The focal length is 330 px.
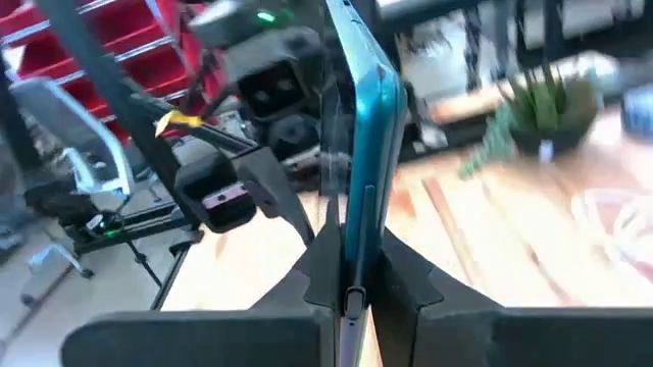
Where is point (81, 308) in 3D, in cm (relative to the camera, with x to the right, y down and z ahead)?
(-137.6, 70.3, 185.1)

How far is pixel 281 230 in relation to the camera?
1.638 feet

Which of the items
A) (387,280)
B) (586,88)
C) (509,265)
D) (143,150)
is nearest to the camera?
(387,280)

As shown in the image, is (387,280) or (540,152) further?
(540,152)

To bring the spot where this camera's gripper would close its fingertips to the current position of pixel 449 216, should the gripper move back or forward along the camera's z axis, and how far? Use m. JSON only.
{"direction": "forward", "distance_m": 0.304}

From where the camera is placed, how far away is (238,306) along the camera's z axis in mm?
403

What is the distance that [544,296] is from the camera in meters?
0.30

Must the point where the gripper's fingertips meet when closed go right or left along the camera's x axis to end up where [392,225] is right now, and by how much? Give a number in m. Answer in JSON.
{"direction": "right", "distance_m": 0.077}

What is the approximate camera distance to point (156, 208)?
0.64m

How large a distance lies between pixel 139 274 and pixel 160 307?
1775 millimetres

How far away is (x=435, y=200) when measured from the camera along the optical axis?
1.462 ft

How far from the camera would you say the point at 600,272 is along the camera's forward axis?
11.73 inches

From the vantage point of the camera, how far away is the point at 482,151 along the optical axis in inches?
19.55

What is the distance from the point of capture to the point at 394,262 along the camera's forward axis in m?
0.08

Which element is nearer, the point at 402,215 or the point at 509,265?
the point at 509,265

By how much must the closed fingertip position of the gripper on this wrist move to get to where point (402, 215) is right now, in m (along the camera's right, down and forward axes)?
(0.093, 0.024, 0.333)

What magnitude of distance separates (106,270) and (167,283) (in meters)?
2.02

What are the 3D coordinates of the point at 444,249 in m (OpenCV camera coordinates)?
(0.135, 0.074, 0.375)

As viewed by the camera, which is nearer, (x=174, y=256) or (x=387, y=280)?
(x=387, y=280)

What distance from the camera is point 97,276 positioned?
6.776ft

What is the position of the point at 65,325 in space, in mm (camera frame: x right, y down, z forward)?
(-1395, 764, 1767)

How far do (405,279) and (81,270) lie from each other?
8.944 feet

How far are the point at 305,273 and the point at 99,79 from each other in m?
0.51

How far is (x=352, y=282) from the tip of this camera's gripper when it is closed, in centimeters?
2.9

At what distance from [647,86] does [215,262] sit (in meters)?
0.70

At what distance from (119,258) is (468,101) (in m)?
2.33

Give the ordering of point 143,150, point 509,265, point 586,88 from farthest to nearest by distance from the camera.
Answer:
point 143,150
point 586,88
point 509,265
